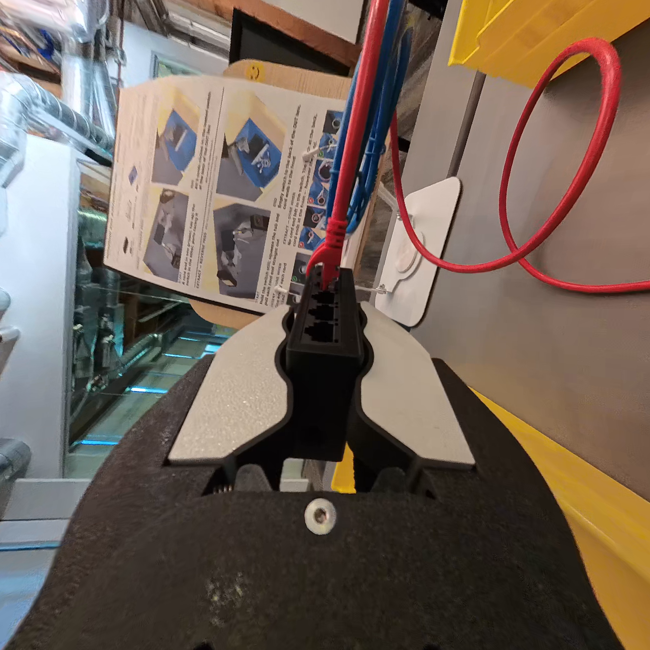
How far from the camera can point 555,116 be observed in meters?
0.269

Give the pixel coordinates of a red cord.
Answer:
(346,169)

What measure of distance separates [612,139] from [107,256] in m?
0.666

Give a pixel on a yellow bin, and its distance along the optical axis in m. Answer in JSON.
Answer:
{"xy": [577, 492], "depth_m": 0.146}

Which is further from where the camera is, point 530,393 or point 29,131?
point 29,131

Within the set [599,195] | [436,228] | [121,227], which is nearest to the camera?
[599,195]

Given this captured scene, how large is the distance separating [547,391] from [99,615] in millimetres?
297

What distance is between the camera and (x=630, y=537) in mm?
121

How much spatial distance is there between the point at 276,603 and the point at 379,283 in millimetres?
560

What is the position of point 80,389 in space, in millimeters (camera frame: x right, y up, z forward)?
(-2873, -762, 3207)

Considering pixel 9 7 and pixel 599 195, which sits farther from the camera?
pixel 9 7

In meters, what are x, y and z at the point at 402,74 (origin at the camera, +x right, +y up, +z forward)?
(0.031, 0.099, 0.108)

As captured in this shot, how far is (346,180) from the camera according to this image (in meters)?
0.105

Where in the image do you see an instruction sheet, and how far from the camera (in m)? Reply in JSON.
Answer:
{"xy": [218, 190], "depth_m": 0.370}

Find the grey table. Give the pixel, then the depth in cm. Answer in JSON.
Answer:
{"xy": [548, 351], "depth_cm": 23.9}

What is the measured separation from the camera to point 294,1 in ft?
12.005

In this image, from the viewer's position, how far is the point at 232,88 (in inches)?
13.60

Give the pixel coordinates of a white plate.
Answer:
(418, 253)

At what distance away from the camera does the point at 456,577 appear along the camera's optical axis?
4.3 cm

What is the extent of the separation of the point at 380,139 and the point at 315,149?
0.260 meters

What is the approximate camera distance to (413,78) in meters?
2.164

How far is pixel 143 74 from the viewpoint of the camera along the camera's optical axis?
306.9cm

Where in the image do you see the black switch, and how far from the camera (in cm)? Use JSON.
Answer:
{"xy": [325, 355], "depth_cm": 8.5}
